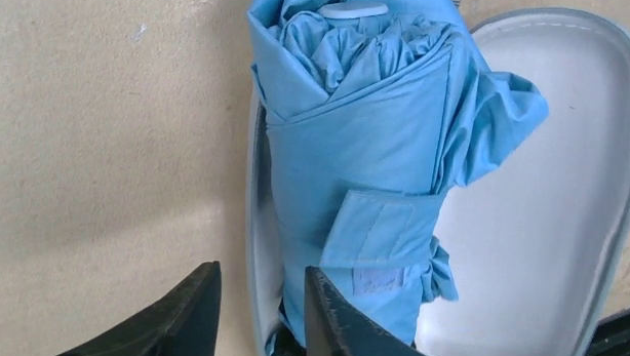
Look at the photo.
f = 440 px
What's the 3D distance the umbrella @ [361, 157] to the case @ [550, 198]? 18.5 cm.
Can you tell me whether the umbrella @ [361, 157] or the spot at pixel [480, 302] is closer to the camera? The umbrella @ [361, 157].
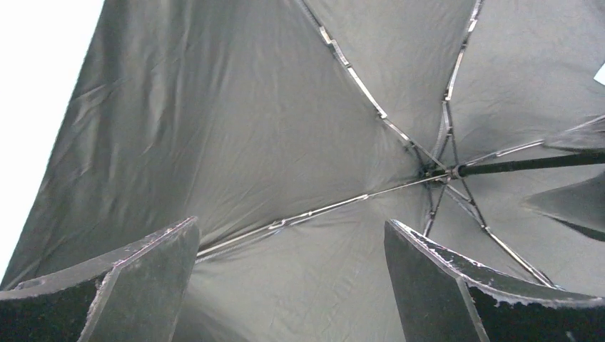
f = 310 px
What's the 3D distance the spot at pixel [509, 130] to the ribs @ [356, 78]? 28.1 cm.
Can you tell me whether the ribs @ [356, 78] or the spot at pixel [228, 171] is closer to the camera? The spot at pixel [228, 171].
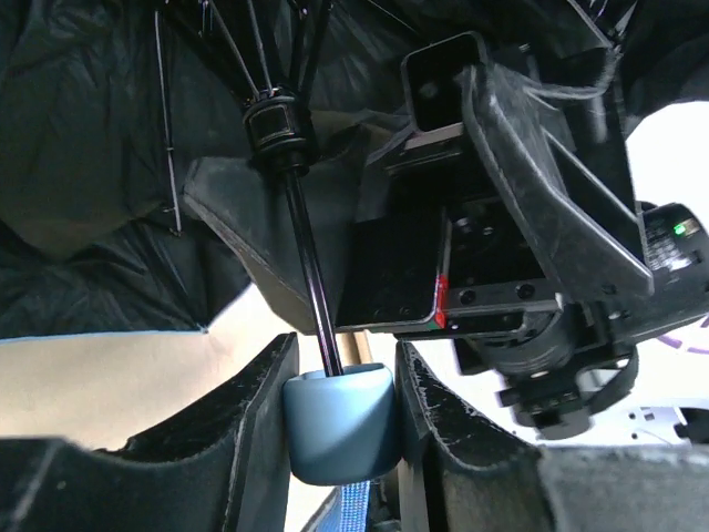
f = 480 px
What's the 3D distance the spot at pixel [431, 175] to the pale blue handle @ [340, 426]? 11.8 cm.
Can you tell me whether the pale blue handle @ [340, 426] or the runner @ [278, 126] is closer to the camera? The pale blue handle.
